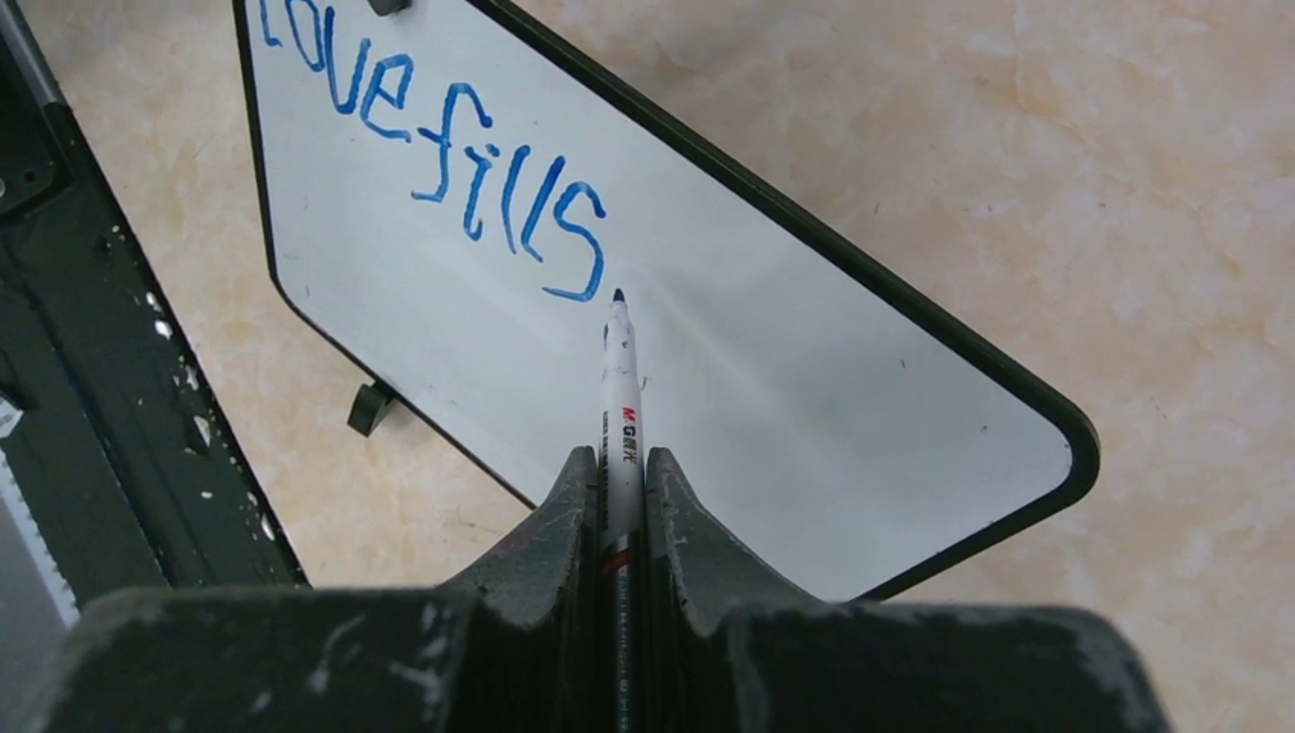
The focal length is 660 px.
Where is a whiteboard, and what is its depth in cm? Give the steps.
Position in the image: (487, 190)
Edge pixels: (243, 57), (955, 560)
Size in pixels = sqrt((955 - 243)^2 + (560 - 57)^2) = 872 px
True size: about 29.9 cm
Depth = focal length * true size / size in pixels = 660 * 29.9 / 872 = 22.6 cm
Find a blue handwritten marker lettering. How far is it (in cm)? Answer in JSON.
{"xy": [460, 87], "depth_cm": 19.5}
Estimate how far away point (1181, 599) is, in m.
0.322
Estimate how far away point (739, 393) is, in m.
0.206
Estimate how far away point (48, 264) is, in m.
0.367
